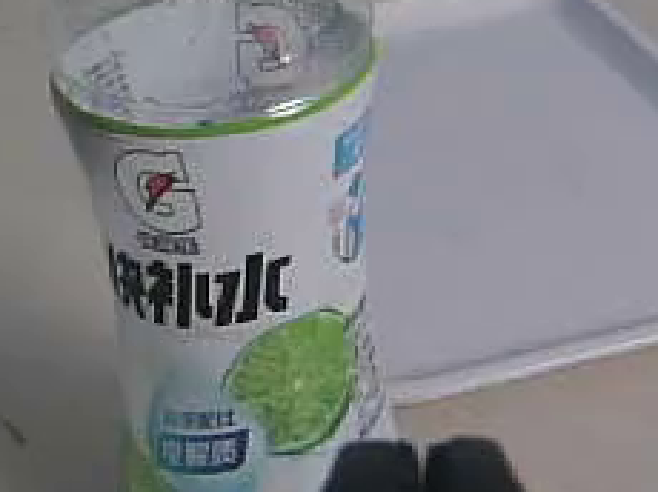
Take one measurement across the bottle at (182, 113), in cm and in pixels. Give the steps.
Actual size ≈ 6.1 cm
Opposite edges: (59, 118), (371, 106)
Apparent size = √((371 − 59)² + (118 − 106)²) = 312 px
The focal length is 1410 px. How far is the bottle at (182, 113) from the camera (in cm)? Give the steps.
Depth = focal length × actual size ÷ apparent size = 1410 × 6.1 ÷ 312 = 27.6 cm
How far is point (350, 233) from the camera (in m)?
0.301
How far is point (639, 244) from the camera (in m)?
0.452
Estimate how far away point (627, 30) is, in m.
0.560
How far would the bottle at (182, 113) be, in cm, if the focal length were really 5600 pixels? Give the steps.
Depth = focal length × actual size ÷ apparent size = 5600 × 6.1 ÷ 312 = 109.5 cm
